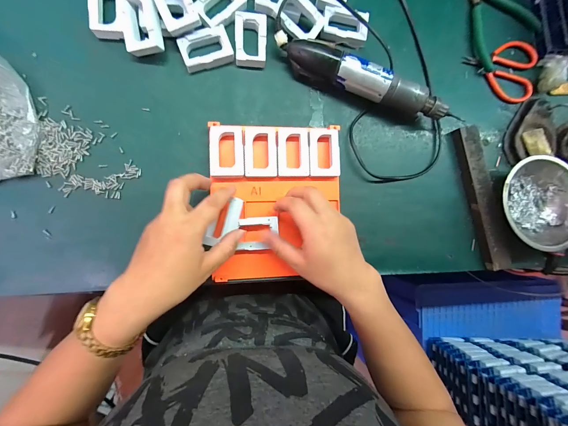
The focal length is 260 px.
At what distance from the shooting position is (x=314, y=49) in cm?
31.1

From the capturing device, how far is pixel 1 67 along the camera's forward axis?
27.8 cm

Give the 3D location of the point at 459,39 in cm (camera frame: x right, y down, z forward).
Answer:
(26.3, -25.9, 38.9)

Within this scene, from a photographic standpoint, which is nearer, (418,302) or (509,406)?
(509,406)

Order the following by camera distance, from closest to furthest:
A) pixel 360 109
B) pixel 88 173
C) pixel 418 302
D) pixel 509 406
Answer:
pixel 88 173
pixel 360 109
pixel 509 406
pixel 418 302

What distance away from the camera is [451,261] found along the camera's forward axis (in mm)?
371

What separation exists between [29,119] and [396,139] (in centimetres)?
44.7

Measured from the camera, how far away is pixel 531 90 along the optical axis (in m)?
0.39

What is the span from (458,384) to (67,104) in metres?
0.88

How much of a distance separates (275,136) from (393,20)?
0.25 meters

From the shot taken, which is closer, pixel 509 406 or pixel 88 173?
pixel 88 173

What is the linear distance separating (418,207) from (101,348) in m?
0.40

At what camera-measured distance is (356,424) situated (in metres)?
0.18

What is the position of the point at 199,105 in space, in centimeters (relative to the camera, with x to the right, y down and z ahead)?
(-10.6, -13.5, 32.8)

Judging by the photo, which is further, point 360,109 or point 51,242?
point 360,109

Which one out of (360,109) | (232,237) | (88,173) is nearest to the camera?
(232,237)

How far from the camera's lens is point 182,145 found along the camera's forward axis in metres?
0.32

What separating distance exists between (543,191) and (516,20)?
282 millimetres

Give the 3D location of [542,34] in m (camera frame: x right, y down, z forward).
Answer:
(0.395, -0.274, 0.398)

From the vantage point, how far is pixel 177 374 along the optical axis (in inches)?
7.87

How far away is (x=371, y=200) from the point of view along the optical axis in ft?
1.18

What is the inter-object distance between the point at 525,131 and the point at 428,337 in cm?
56.2

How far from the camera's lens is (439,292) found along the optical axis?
0.71 metres
